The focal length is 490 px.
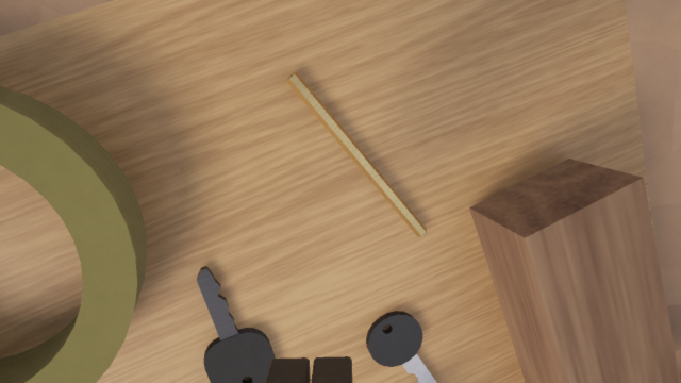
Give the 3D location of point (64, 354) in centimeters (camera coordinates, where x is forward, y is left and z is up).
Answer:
(14.0, 7.9, -4.7)

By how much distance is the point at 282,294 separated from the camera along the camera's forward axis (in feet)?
0.585

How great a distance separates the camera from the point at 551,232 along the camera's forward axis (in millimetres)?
158

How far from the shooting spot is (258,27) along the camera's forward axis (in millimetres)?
154

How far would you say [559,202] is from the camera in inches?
6.60

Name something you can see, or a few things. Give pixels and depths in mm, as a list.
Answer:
- key (232,343): 174 mm
- block (579,277): 166 mm

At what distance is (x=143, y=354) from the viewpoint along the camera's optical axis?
0.171m

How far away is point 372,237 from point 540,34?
3.83 inches

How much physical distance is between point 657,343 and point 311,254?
13.4 cm

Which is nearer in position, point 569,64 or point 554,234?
point 554,234

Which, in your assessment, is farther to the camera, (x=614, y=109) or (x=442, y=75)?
(x=614, y=109)

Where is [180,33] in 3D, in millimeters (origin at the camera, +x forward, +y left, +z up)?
(149, 49, 48)

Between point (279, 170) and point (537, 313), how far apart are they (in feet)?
0.342

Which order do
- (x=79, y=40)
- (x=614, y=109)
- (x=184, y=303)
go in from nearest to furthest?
(x=79, y=40) < (x=184, y=303) < (x=614, y=109)

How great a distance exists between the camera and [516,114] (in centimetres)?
18.5

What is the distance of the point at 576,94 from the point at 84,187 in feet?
0.574

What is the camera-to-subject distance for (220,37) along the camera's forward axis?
0.152 m

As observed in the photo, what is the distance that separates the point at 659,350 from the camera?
0.604 feet
